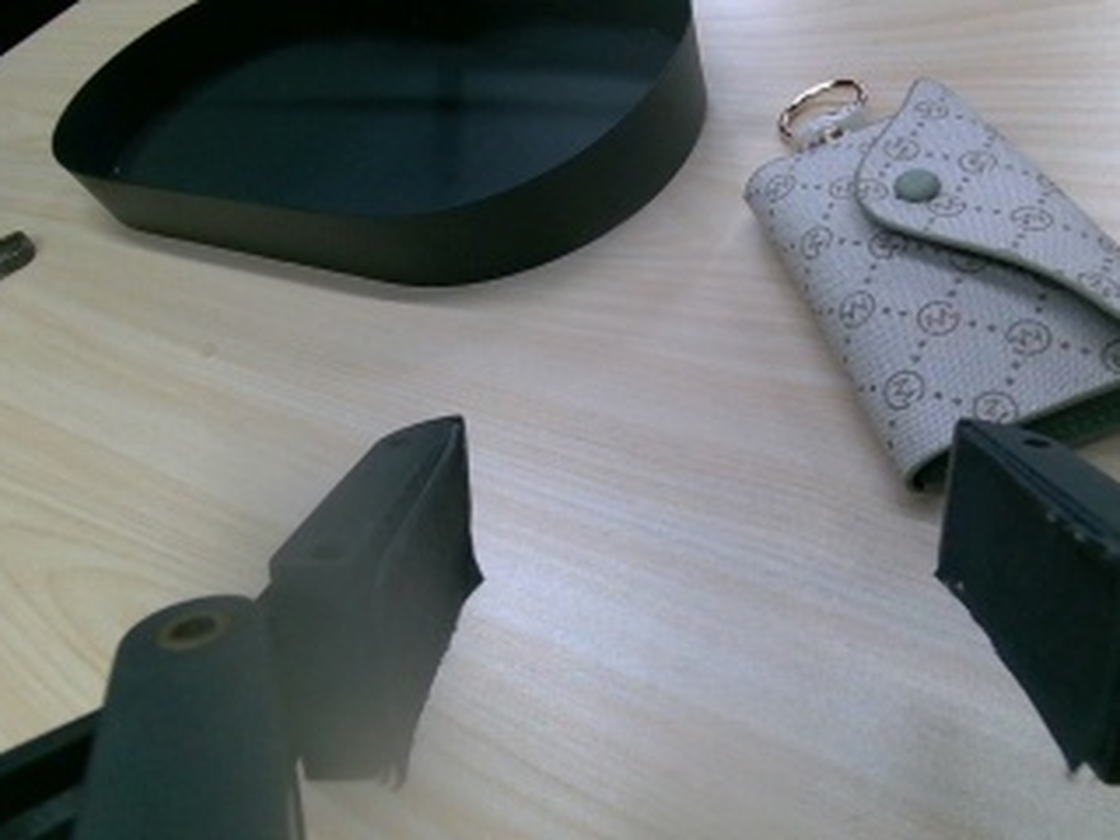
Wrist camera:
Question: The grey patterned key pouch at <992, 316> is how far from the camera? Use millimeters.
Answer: The camera is 159 mm from the grey patterned key pouch at <992, 316>.

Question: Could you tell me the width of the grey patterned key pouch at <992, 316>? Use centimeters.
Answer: About 6.0 cm, judging by the image.

